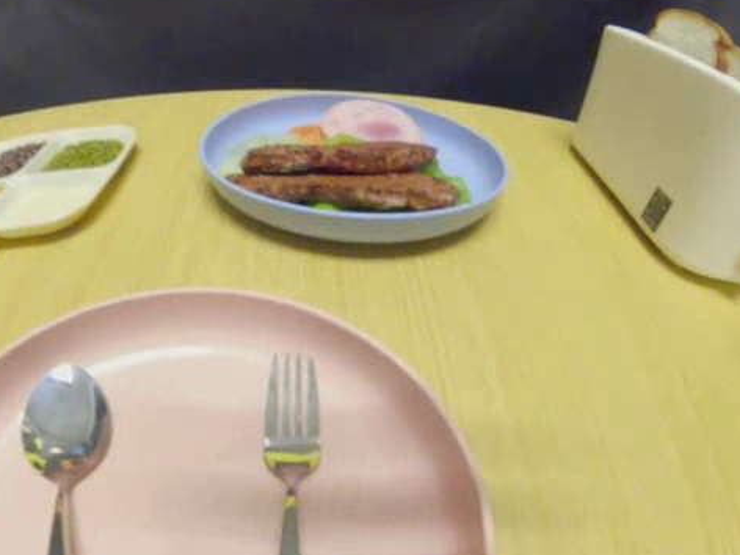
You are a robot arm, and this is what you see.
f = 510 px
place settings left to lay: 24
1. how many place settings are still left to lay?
there are 24 place settings left to lay.
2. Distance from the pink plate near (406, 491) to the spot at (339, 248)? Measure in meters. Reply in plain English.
Around 0.171 meters, point to point.
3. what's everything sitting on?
a light, yellowish wood-look table
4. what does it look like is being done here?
it looks like a meal is being set out or served.
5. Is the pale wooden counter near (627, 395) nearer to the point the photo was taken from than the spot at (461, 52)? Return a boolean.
true
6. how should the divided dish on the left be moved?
keep it level and move it slowly so the small bits in its sections don't spill.
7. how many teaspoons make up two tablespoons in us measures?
two us tablespoons is six teaspoons.
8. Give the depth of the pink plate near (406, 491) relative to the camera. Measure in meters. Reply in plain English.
I'd estimate 0.159 meters.
